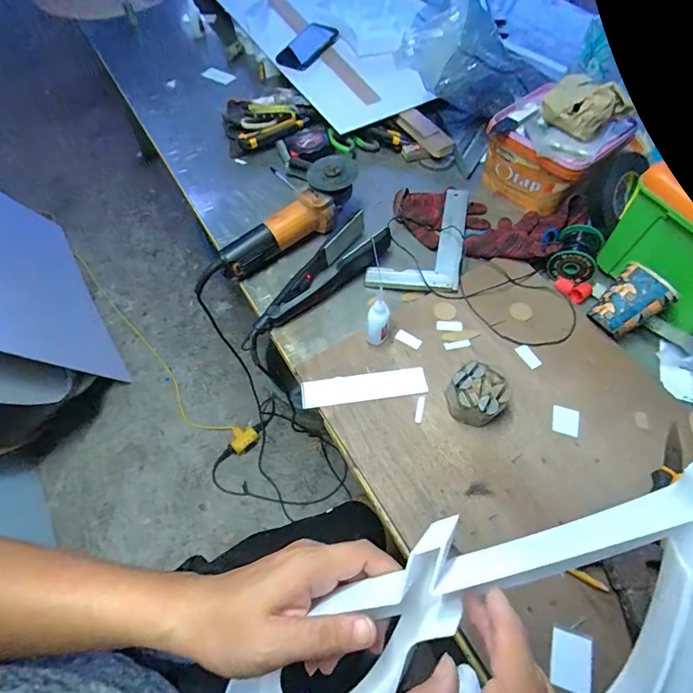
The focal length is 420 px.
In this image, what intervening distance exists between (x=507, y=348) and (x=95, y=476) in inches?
49.84

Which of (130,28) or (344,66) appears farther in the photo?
(130,28)

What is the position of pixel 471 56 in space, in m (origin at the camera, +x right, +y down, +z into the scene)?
(0.208, -0.482, 0.701)

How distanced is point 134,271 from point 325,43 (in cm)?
110.8

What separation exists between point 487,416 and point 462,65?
0.585 m

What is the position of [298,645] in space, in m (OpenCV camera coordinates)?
(-0.028, 0.175, 0.247)

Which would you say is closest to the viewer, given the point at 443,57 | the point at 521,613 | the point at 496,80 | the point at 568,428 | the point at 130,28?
the point at 521,613

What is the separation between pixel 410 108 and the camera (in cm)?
90.2

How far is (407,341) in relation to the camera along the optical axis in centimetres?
63.2

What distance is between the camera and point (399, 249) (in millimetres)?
724

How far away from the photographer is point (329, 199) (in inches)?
28.38

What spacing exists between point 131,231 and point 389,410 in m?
1.676

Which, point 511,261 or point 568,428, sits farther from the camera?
point 511,261

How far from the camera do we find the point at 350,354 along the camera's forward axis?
62.3cm

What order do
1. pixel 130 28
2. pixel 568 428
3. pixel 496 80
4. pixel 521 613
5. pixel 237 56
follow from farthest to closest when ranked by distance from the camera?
pixel 130 28 > pixel 237 56 > pixel 496 80 > pixel 568 428 > pixel 521 613

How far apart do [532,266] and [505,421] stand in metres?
0.289

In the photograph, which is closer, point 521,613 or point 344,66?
point 521,613

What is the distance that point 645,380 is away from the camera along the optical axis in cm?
59.0

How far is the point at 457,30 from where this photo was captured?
678 millimetres

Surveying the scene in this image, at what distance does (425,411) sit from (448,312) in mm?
169

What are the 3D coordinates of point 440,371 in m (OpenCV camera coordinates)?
(0.135, 0.036, 0.604)

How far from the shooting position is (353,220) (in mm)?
708

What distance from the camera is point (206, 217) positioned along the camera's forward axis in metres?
0.848
